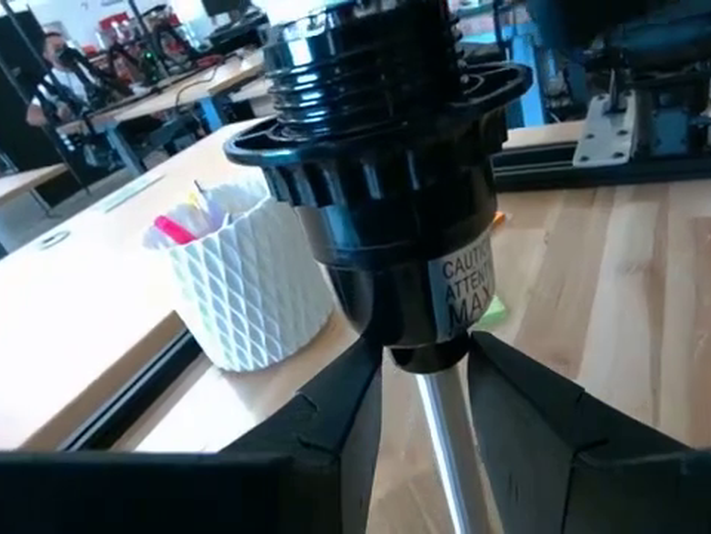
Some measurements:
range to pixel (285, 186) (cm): 8
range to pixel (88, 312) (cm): 66
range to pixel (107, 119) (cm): 295
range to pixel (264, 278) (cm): 35
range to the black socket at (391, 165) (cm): 8
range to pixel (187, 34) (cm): 368
